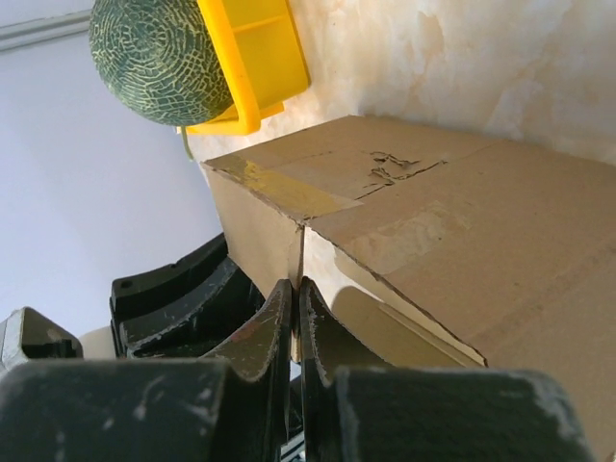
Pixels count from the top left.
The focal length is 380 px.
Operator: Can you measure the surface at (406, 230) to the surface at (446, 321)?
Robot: 4 cm
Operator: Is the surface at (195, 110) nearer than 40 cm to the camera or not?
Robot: Yes
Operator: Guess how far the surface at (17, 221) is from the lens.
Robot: 71 cm
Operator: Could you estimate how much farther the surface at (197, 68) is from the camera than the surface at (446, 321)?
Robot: 18 cm
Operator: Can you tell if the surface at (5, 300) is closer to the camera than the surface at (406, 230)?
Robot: No
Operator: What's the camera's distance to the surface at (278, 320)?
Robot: 10 cm
